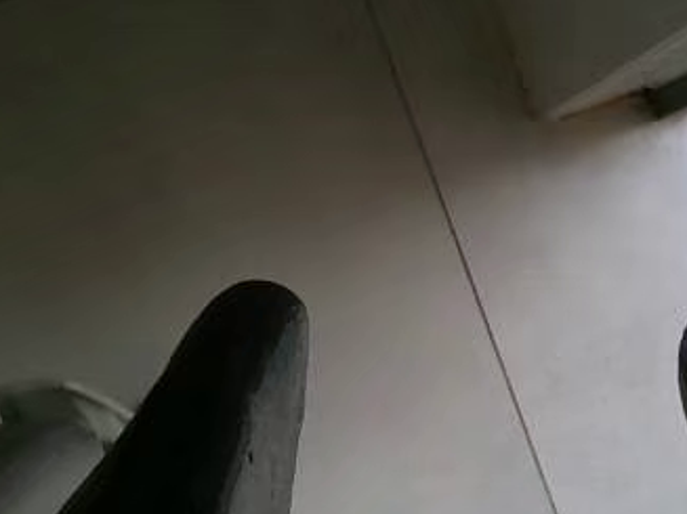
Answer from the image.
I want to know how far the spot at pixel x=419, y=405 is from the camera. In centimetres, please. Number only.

65.6

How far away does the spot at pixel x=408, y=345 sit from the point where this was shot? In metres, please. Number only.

0.653

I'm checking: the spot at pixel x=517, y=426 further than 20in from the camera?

Yep

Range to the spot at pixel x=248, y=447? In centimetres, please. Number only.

7.0

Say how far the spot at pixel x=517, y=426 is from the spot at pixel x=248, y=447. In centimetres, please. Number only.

61.9

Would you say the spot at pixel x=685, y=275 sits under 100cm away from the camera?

Yep

